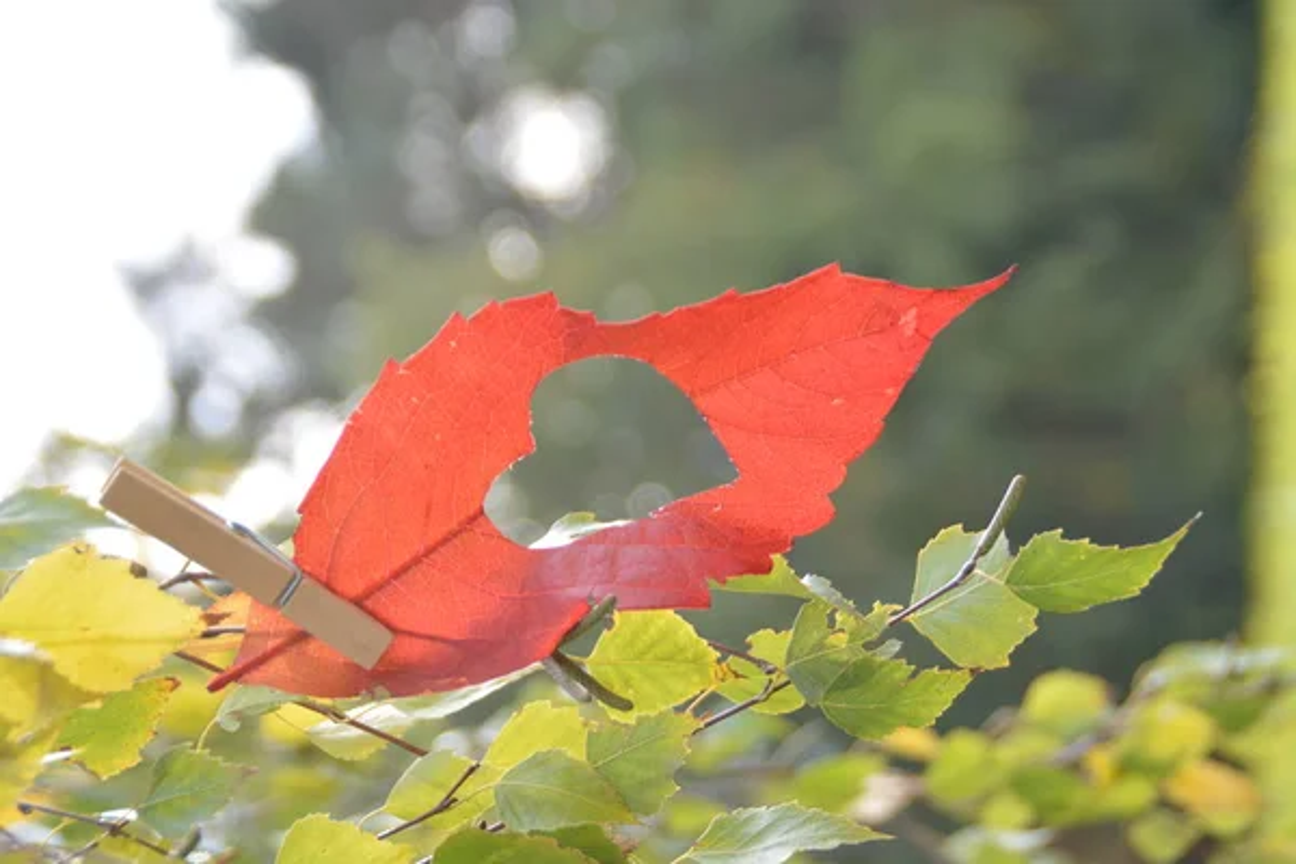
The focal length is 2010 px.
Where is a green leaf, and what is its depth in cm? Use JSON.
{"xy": [1085, 571], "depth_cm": 29.3}
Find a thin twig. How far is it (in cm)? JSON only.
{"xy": [322, 711], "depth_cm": 29.5}
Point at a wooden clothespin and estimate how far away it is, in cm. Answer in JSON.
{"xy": [243, 560], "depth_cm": 26.9}
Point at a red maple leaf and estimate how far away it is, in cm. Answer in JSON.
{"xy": [478, 428], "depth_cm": 28.2}
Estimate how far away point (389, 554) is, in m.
0.28
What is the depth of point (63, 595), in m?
0.27
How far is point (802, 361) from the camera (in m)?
0.28
